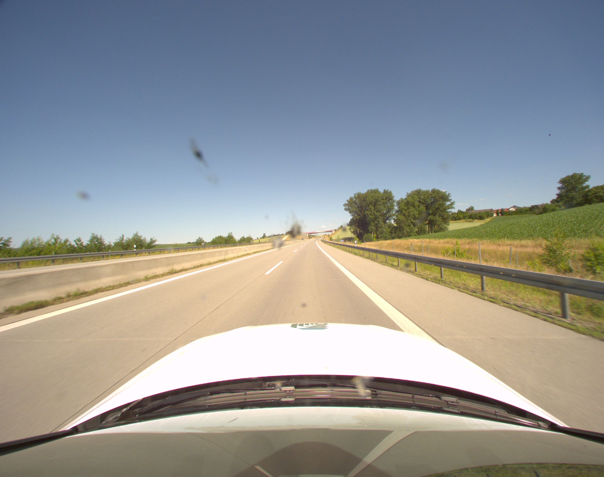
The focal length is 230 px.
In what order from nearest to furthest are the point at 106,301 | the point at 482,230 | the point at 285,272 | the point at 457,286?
1. the point at 106,301
2. the point at 457,286
3. the point at 285,272
4. the point at 482,230

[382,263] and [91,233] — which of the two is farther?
[91,233]

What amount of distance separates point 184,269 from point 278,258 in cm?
783

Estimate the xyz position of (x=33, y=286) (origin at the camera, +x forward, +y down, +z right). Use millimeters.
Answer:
(5518, 1193, -6666)

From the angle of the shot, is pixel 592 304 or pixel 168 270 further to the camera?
pixel 168 270

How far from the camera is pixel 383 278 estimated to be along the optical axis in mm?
8491

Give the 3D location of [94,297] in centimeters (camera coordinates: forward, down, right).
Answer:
(639, 168, -600)

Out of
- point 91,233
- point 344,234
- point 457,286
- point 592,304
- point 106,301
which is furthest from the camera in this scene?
point 344,234

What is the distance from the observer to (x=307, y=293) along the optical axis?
634 cm

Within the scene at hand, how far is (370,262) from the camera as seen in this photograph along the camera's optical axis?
573 inches

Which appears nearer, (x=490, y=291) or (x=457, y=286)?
(x=490, y=291)

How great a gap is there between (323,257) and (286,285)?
1104cm

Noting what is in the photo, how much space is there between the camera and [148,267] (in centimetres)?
948

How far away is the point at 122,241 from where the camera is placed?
1212 inches

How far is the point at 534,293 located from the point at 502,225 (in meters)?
66.5

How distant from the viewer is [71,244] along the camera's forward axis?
24671mm

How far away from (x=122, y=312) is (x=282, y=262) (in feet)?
33.8

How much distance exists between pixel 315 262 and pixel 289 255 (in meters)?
7.78

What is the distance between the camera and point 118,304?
5507mm

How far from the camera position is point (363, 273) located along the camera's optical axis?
9890mm

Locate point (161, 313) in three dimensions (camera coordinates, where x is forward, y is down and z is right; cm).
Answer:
(478, 159, -307)

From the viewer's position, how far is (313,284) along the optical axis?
778cm

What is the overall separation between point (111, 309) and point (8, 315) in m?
1.94
